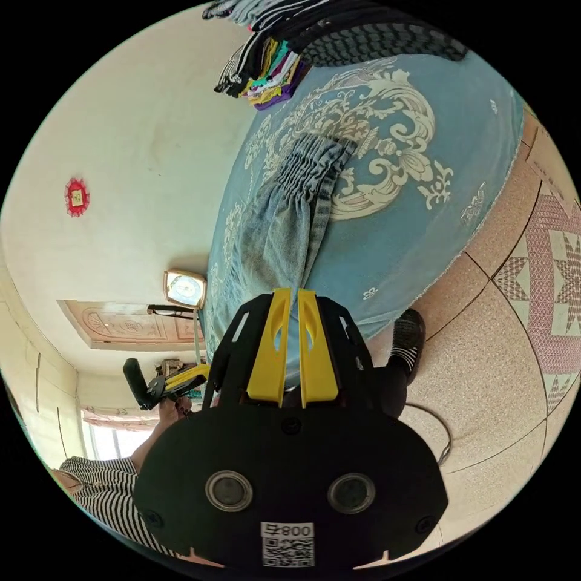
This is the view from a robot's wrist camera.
Prompt: Roughly how far is the bedspread at x=423, y=200 from point x=377, y=232 in the actual scene (centimetres)?
Response: Around 6.7 centimetres.

Prompt: Pick the nearer of point x=377, y=232 and the jeans at x=284, y=230.
Response: Point x=377, y=232.

Prompt: Estimate the real-world distance between point x=249, y=144 and the jeans at x=284, y=230. In centimetres, please.
Response: Around 67.4 centimetres.

Prompt: What's the depth to the bedspread at x=423, y=200 (centimetres)?
Response: Around 13.2 centimetres.

